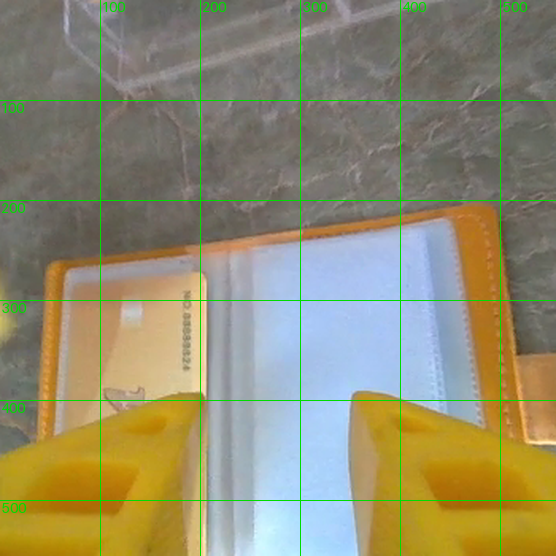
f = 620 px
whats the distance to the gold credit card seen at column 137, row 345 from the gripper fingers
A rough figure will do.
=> Estimated at 12 cm.
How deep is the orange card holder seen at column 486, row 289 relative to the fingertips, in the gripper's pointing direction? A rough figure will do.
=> Approximately 7 cm.
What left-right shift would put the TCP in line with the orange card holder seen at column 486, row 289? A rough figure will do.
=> Roughly 5 cm to the right for the orange card holder seen at column 486, row 289.
